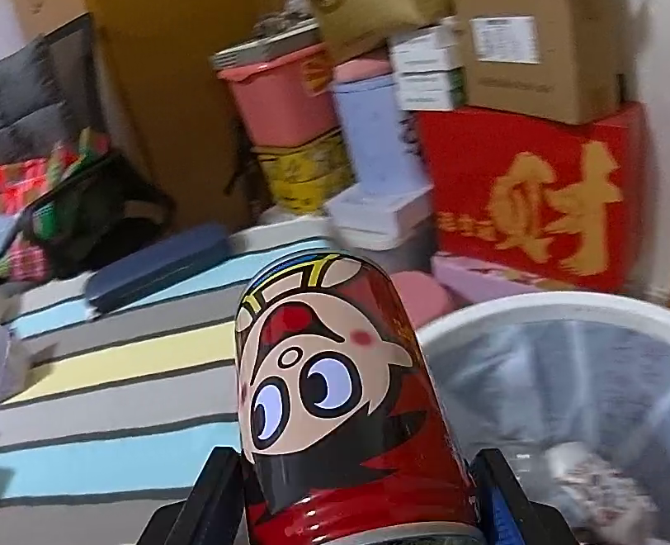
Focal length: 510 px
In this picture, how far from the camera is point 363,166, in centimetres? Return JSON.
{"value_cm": 105.2}
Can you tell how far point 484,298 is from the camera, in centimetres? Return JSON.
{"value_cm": 96.8}
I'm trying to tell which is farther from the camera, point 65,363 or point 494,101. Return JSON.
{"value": "point 494,101"}
